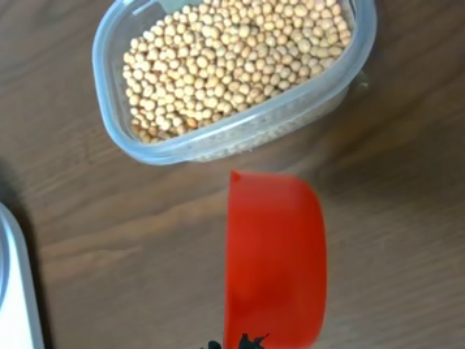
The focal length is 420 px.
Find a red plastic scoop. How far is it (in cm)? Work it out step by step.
Location: (274, 215)
Edges: (227, 267), (326, 270)
Apparent span = sqrt((326 - 227)^2 + (270 - 267)^2) = 99 px
Actual span ≈ 2.8 cm
Distance = focal length * actual span / apparent span = 420 * 2.8 / 99 = 11.9 cm
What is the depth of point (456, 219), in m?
0.24
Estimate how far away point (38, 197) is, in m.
0.36
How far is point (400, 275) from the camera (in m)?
0.25
